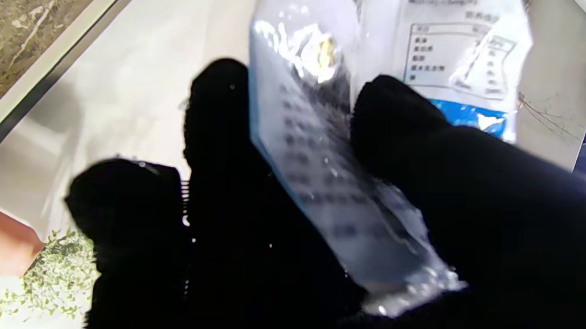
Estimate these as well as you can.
Question: distance from camera to the point at (441,66) in cm?
Answer: about 11 centimeters

Question: Seen from the camera, which is farther off, the point at (528,79) or the point at (56,138)?
Answer: the point at (528,79)

Question: Let me know the depth of the point at (54,274). Measure in cm.
Answer: about 52 centimeters

Question: What's the camera depth reading for the point at (109,33) in cm?
Answer: about 57 centimeters

Question: What is the depth value of the point at (118,117) in cm?
Answer: about 57 centimeters

Question: What is the distance between the camera and the point at (18,133) in cm?
Answer: about 52 centimeters

Question: how far away is the point at (56,138) from the point at (118,117)
Measure in cm.
Answer: about 10 centimeters

Question: Estimate the true distance between the point at (109,33) and the point at (528,79). Measure in cm.
Answer: about 96 centimeters

